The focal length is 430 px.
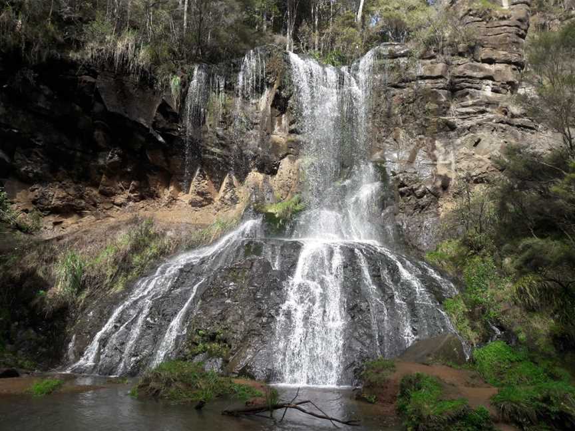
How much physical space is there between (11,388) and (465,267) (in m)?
14.6

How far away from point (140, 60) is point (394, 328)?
16873mm

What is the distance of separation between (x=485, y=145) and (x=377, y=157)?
5.21 metres

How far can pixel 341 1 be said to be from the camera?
108 ft

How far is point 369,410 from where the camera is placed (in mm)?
7980

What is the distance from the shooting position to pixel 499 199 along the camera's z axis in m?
14.0

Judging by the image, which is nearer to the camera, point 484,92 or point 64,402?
point 64,402

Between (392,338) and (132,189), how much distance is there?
14708 mm

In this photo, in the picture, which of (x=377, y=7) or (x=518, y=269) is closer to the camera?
(x=518, y=269)

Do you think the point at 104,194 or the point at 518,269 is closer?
the point at 518,269

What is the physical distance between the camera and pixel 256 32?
1177 inches

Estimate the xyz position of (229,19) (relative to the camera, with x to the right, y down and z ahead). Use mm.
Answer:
(-3487, -11737, 25859)

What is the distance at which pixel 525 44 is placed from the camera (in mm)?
23266

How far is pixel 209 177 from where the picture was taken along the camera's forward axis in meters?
22.2

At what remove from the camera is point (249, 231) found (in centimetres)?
1870

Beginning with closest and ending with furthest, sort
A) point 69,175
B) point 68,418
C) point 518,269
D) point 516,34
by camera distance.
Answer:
1. point 68,418
2. point 518,269
3. point 69,175
4. point 516,34

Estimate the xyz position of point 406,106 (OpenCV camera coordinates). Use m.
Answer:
(6.50, -5.99, 23.61)

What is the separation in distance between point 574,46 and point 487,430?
1109 centimetres

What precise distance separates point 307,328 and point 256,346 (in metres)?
1.50

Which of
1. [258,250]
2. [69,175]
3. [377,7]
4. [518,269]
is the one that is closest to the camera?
[518,269]

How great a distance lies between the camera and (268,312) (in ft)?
40.2

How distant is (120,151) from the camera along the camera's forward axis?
804 inches

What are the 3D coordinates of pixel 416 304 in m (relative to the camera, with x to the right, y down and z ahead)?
(3.91, 2.68, 13.03)
